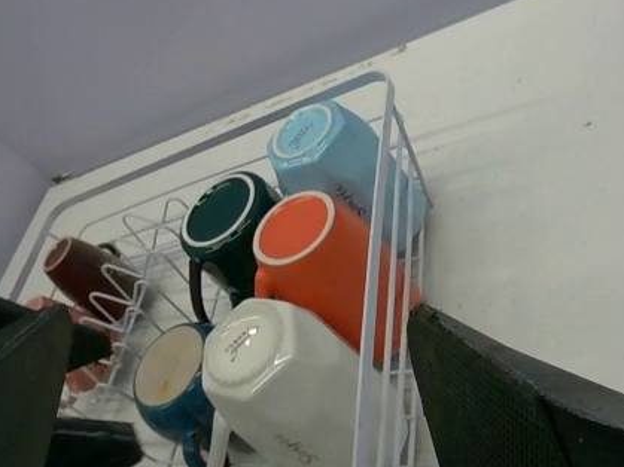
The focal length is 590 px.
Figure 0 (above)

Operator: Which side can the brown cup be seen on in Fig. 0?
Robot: left
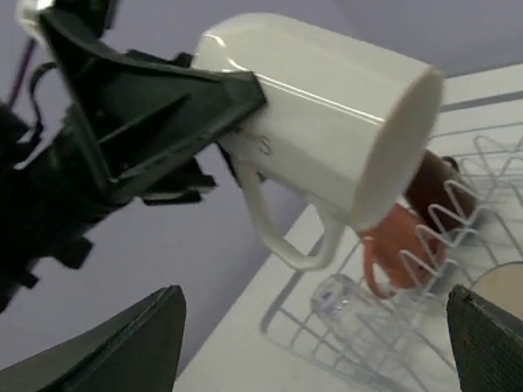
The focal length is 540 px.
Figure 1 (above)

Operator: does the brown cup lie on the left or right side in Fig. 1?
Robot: right
